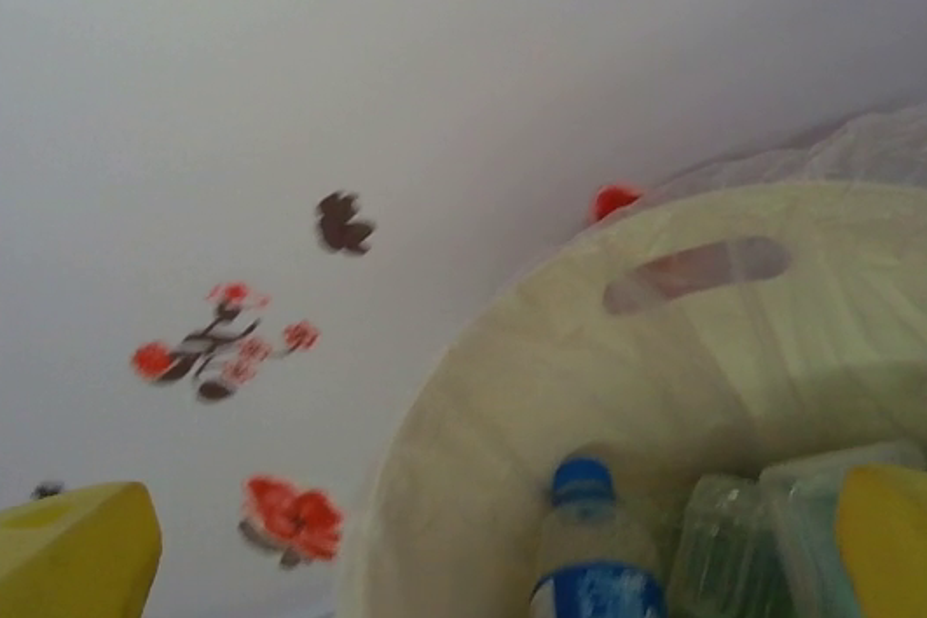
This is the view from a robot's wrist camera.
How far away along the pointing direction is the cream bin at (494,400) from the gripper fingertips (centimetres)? About 18.9 centimetres
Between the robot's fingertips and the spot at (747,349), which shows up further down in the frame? The robot's fingertips
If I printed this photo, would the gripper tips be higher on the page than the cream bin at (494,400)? No
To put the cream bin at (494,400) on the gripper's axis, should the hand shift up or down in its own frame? Down
